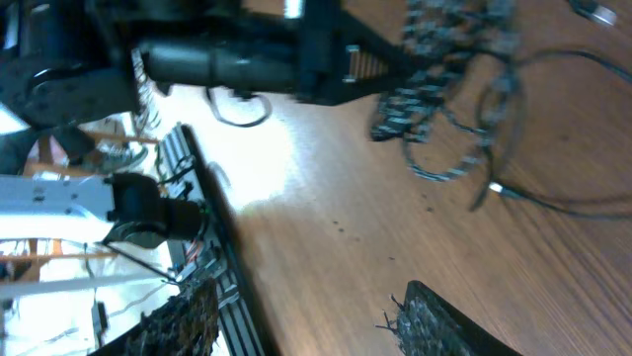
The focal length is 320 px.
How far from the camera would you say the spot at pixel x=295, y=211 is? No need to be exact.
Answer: 0.44 m
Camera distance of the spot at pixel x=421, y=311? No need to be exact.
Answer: 0.08 m
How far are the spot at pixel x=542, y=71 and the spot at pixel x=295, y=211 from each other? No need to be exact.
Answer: 0.32 m
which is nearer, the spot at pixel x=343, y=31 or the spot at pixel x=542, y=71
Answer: The spot at pixel x=343, y=31
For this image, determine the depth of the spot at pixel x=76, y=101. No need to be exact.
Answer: 0.20 m
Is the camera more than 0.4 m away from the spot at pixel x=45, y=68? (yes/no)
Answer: No
